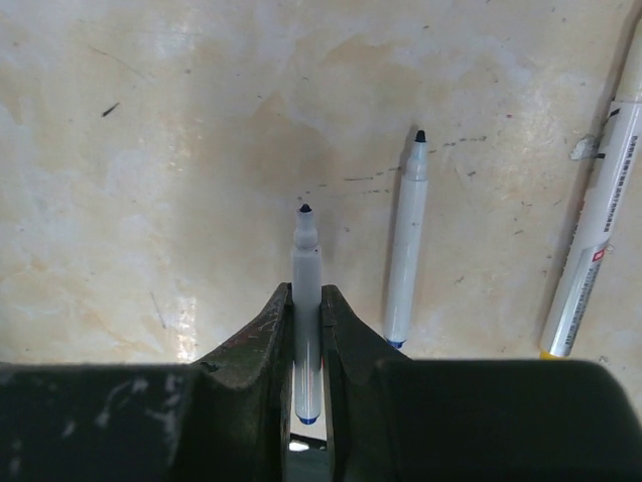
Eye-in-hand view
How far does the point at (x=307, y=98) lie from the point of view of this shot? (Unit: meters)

About 0.133 m from the camera.

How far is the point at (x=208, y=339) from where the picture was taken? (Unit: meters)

The camera is 0.182 m from the point at (x=208, y=339).

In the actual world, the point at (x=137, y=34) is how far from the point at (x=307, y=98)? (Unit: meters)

Close to 0.061 m.

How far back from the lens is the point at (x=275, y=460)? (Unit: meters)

It's roughly 0.076 m from the lens.

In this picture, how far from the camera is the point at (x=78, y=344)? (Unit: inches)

Looks like 7.7 in.

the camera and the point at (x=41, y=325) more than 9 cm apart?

Yes.

